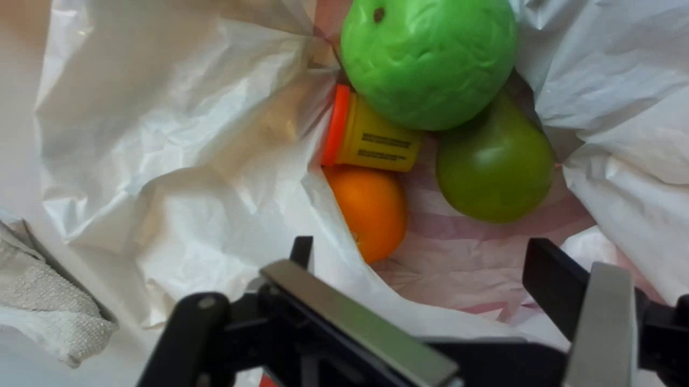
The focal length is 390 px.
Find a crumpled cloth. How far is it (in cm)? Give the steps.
Position in the image: (48, 306)
Opposite edges: (8, 326), (61, 276)
Apparent size = √((61 − 8)² + (326 − 276)²) = 73 px
Real size ≈ 7.9 cm
Distance = focal length × real size / apparent size = 390 × 7.9 / 73 = 42.2 cm
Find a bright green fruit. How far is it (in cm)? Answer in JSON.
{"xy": [431, 59], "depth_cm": 16.3}
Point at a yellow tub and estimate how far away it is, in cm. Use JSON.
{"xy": [377, 140], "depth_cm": 22.7}
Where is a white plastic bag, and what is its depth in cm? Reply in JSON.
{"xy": [204, 188], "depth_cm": 21.1}
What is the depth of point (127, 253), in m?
0.22
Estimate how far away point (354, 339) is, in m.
0.08
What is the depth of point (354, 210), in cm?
24.7
